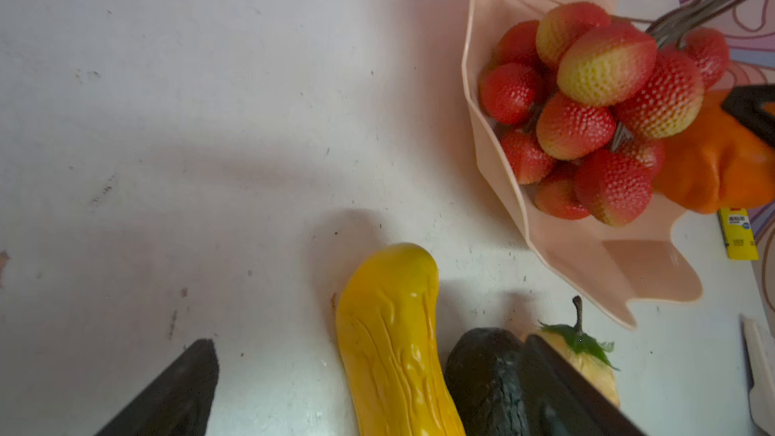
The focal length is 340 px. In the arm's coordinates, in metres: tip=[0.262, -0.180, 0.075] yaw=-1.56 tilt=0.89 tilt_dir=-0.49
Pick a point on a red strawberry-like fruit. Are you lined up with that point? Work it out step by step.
Red strawberry-like fruit: at (614, 181)
Spot straight below the gripper: (281, 330)
Gap right in the image ≈ 0.148 m
Gap up in the image ≈ 0.064 m
Image right, in the arm's axes = (cos(yaw), sin(yaw)) = (cos(-1.56), sin(-1.56)) = (0.011, -1.000)
Image up, in the arm's axes = (-sin(yaw), cos(yaw)) = (1.000, 0.011)
Move = gap right * image right + gap up * image up = 0.148 * (0.011, -1.000) + 0.064 * (1.000, 0.011) = (0.066, -0.147) m
Target = tip + move = (0.262, -0.180) + (0.066, -0.147) = (0.328, -0.327) m
Distance to move = sqrt(0.066^2 + (-0.147)^2) = 0.161 m
Lined up (within 0.02 m)? 0.161 >= 0.02, so no
